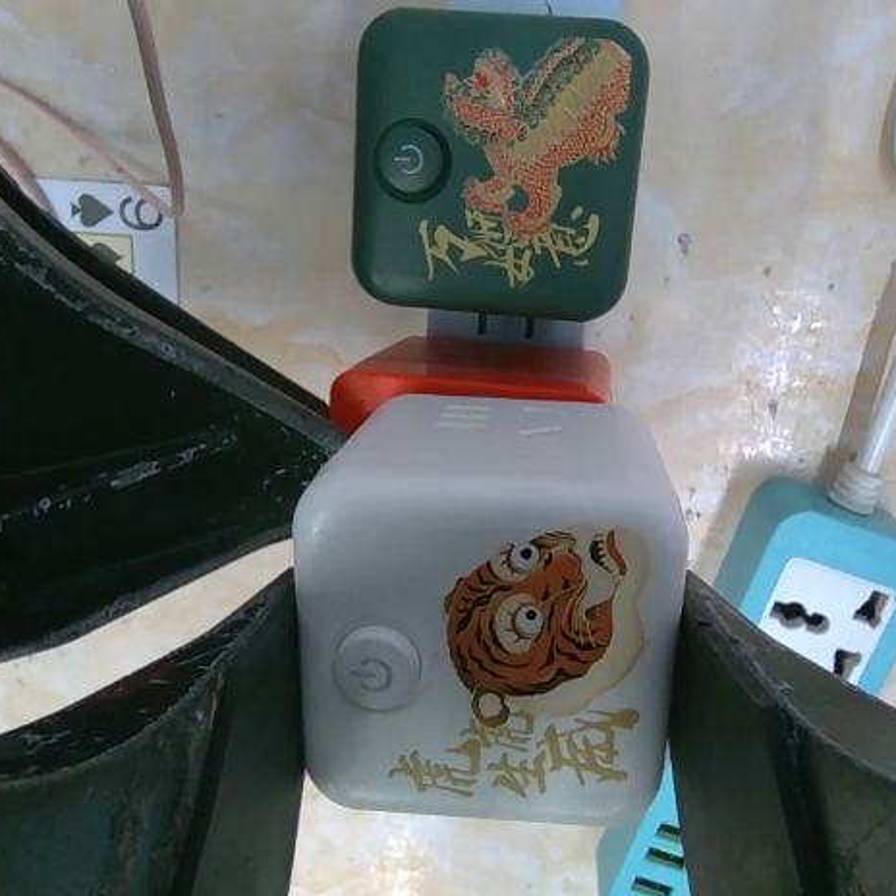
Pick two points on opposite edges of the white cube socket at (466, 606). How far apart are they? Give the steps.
True size: about 5.4 cm
Endpoints: (297, 597), (679, 619)
Apparent size = sqrt((679 - 297)^2 + (619 - 597)^2) = 383 px
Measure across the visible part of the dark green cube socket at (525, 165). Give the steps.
True size: about 5.5 cm
Endpoints: (355, 153), (637, 173)
Apparent size = sqrt((637 - 355)^2 + (173 - 153)^2) = 283 px
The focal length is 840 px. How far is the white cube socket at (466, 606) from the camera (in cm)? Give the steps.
Depth = focal length * true size / apparent size = 840 * 5.4 / 383 = 11.8 cm
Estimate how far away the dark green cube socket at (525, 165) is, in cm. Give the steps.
Depth = focal length * true size / apparent size = 840 * 5.5 / 283 = 16.3 cm
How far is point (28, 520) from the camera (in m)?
0.133
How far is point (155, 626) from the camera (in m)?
0.292
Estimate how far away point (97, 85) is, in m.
0.246
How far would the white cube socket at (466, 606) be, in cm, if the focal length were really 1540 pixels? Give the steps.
Depth = focal length * true size / apparent size = 1540 * 5.4 / 383 = 21.7 cm
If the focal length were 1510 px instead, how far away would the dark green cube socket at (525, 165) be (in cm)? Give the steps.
Depth = focal length * true size / apparent size = 1510 * 5.5 / 283 = 29.3 cm
